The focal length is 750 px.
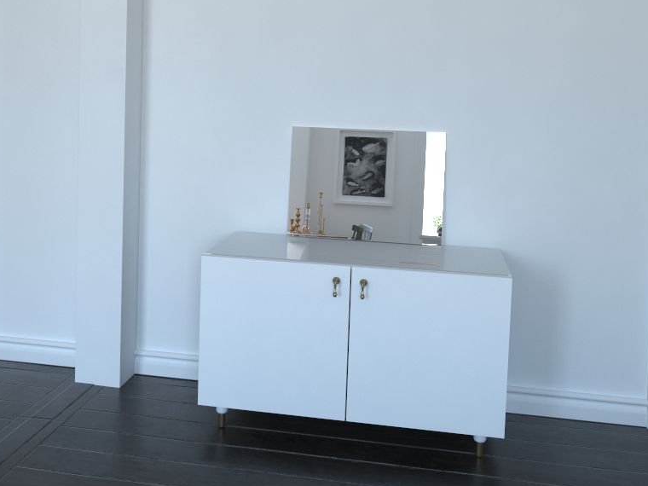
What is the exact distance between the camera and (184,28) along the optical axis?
11.2 ft

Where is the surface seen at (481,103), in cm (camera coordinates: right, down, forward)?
(70, -61, 330)

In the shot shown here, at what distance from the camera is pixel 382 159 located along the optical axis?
133 inches

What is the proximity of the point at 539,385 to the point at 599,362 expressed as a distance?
0.92 feet

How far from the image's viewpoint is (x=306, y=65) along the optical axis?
3374 millimetres

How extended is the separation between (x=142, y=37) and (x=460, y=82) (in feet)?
4.93

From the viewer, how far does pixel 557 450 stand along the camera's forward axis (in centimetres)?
319

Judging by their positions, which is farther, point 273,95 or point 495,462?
point 273,95

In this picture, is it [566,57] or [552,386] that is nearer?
[566,57]

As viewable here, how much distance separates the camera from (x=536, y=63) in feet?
10.6

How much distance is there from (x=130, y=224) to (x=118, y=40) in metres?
0.86

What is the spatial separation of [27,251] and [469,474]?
2309 millimetres

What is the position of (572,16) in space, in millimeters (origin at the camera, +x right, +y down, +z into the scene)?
(1071, -971, 3179)

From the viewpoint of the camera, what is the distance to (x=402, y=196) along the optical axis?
11.1 ft

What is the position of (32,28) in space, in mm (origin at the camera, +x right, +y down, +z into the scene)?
(-1427, -1043, 3520)

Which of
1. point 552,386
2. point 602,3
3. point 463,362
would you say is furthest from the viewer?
point 552,386

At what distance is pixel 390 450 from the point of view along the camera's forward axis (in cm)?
311

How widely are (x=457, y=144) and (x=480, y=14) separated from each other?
579 mm

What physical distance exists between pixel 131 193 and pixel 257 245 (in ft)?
12.9

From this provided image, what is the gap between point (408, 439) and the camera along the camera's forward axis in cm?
321

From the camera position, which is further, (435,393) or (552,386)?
(552,386)

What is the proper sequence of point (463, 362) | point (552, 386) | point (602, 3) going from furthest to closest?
1. point (552, 386)
2. point (602, 3)
3. point (463, 362)

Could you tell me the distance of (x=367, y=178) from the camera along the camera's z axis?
341cm
